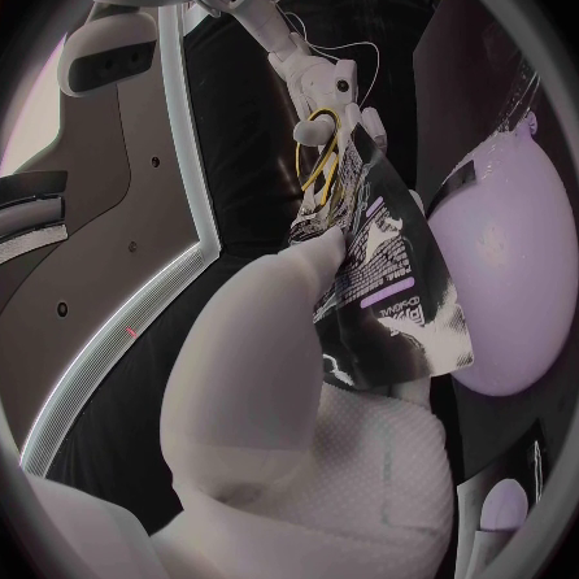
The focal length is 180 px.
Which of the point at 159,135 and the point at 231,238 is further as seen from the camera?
the point at 231,238

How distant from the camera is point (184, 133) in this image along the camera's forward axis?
1119mm

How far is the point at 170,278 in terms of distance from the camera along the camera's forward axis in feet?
4.212

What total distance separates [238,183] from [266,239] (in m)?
0.453

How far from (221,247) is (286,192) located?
2.781ft

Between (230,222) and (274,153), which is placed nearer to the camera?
(274,153)

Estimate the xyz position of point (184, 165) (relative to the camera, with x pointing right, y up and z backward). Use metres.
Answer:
(-0.888, 0.843, -1.204)

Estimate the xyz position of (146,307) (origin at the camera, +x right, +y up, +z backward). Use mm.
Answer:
(-1130, -109, -1116)

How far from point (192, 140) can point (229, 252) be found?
0.922 metres

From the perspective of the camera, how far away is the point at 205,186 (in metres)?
1.411

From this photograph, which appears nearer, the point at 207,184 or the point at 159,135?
the point at 159,135

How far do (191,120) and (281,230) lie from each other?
45.08 inches

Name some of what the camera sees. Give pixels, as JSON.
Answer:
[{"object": "packet", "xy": [381, 270]}]

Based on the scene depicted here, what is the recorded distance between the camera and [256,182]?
127.1cm

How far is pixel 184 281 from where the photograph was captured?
140.5cm

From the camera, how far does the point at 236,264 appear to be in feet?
5.002

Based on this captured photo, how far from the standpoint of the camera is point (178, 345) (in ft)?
3.180

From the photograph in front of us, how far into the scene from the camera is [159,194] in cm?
107.8
